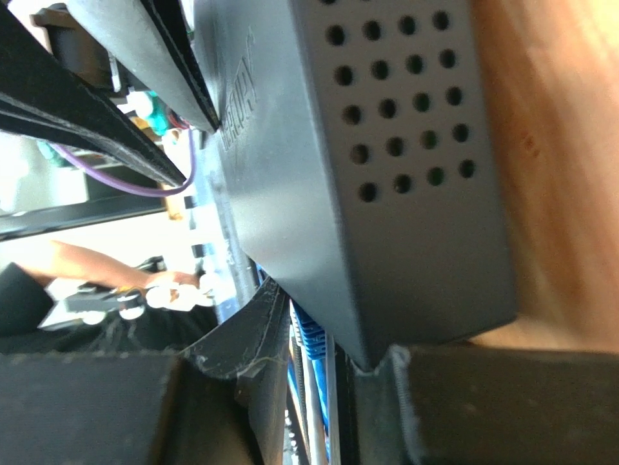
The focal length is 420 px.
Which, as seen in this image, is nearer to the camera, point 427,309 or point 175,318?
point 427,309

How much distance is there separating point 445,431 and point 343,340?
4.0 cm

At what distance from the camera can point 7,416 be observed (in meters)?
0.031

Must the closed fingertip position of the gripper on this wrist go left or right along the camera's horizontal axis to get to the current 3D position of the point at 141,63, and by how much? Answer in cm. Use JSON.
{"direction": "left", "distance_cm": 6.0}

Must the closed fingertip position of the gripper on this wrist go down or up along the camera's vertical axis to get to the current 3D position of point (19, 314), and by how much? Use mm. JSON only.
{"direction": "down", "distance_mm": 157}

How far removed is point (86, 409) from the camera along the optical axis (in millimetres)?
31

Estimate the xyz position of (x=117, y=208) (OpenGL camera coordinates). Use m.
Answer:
(-2.050, 0.260, -4.418)

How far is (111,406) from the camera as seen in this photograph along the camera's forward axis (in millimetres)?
31

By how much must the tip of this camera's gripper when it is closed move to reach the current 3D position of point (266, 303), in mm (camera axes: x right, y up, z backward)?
(-10, -1, 44)

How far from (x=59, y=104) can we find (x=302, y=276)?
0.080 meters

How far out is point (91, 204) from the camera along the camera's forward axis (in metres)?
4.365

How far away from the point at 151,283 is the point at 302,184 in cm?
99.1

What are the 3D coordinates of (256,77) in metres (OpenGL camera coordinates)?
(-0.010, 0.030, -0.081)

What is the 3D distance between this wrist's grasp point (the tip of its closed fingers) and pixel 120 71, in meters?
0.387

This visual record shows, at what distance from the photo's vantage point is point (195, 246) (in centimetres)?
93.3

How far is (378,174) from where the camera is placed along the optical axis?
0.186ft

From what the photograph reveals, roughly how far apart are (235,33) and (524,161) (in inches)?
2.60

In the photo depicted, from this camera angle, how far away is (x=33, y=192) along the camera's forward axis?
4.369 meters

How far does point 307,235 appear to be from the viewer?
0.074 meters

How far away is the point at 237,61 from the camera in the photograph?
0.317 ft

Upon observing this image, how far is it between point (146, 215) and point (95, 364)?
4.798 metres

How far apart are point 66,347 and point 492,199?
1011mm

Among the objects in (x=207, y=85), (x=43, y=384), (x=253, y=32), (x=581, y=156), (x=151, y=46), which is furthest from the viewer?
(x=207, y=85)

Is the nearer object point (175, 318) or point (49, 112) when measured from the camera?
point (49, 112)

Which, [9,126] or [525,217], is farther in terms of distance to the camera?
[9,126]

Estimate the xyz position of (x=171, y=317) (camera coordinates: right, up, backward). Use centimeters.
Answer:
(-31.6, -19.3, -94.7)

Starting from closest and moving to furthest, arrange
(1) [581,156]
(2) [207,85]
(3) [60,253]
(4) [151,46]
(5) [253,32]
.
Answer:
(1) [581,156] → (5) [253,32] → (4) [151,46] → (2) [207,85] → (3) [60,253]
